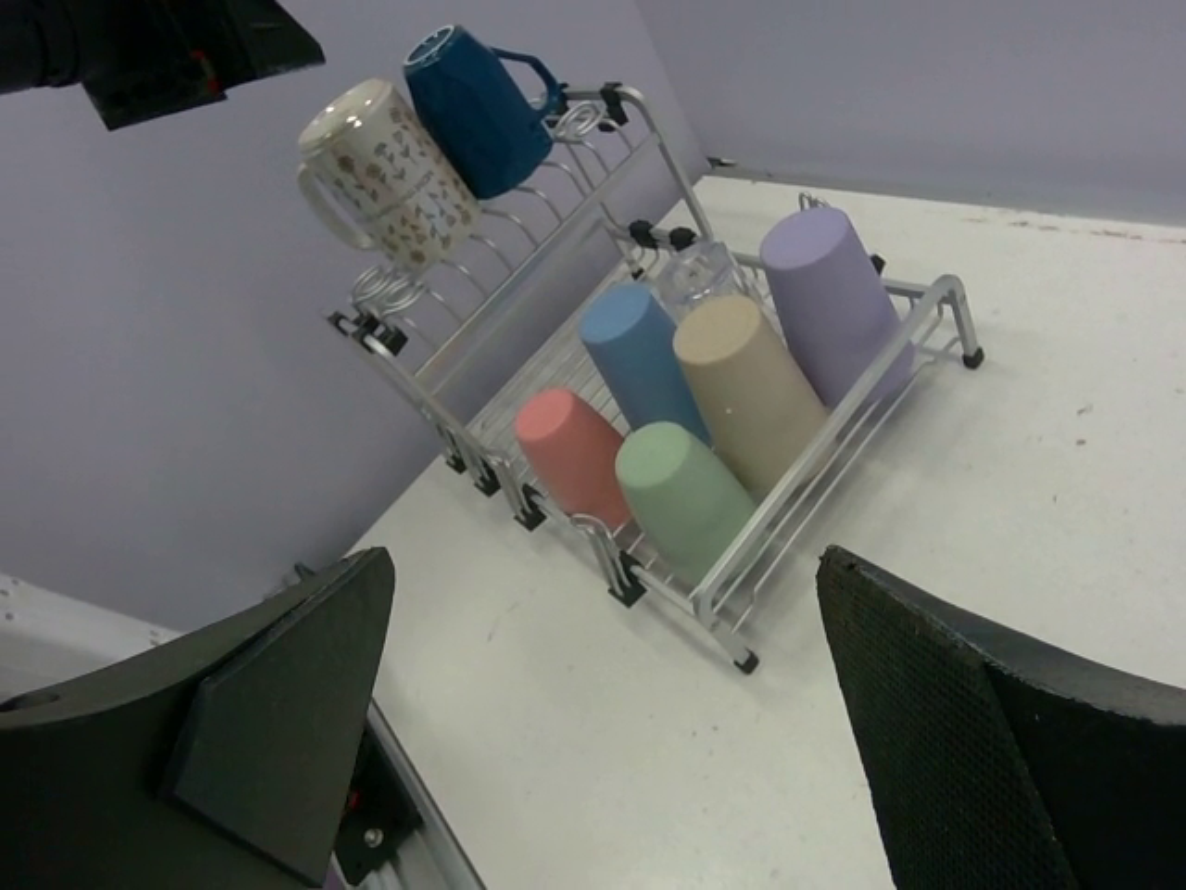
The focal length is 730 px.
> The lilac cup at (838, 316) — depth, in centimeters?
48.1 cm
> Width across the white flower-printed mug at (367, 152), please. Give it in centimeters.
10.4 cm
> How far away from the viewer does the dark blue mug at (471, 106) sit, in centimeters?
54.4 cm
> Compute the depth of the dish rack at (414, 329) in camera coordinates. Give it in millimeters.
538 mm
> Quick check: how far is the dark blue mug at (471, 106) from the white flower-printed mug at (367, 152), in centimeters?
9.0 cm
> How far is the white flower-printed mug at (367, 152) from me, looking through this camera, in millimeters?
507 mm
